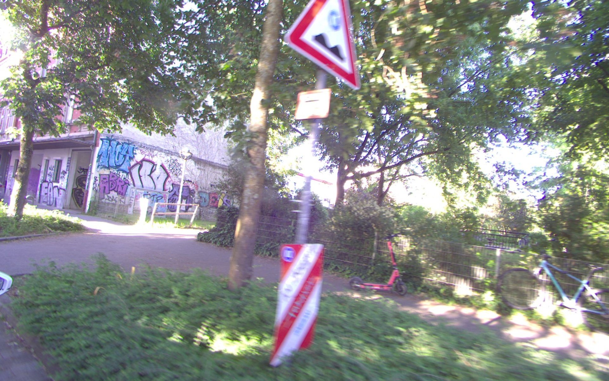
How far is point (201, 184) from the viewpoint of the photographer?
21.4 m

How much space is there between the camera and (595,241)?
5791 millimetres

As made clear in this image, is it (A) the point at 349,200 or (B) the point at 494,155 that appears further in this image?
(B) the point at 494,155

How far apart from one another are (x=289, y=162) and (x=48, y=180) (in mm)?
15176

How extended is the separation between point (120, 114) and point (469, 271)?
11192 mm

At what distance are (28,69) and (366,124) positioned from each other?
10.5 meters

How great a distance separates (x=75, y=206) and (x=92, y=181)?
139 inches

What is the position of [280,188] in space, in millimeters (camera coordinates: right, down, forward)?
(-829, -328, 10239)

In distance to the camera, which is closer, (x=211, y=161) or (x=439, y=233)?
(x=439, y=233)

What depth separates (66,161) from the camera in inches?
720

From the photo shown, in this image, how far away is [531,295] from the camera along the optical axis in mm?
6653

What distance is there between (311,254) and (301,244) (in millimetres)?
398

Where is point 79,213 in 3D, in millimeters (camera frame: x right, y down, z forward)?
(-11825, 747, 16369)

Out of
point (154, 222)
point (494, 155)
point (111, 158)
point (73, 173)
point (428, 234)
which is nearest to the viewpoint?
point (428, 234)

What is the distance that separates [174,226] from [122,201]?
17.0 ft

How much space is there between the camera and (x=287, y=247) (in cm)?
876

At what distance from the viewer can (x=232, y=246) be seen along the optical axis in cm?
1004

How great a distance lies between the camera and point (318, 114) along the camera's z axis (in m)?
2.18

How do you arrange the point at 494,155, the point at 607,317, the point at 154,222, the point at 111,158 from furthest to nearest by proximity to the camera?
the point at 111,158 → the point at 154,222 → the point at 494,155 → the point at 607,317

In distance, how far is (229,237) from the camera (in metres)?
10.1

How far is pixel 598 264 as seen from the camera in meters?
5.26

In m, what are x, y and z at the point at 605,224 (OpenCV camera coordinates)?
(5.65, 0.46, 5.89)

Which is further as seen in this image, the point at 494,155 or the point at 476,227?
the point at 494,155
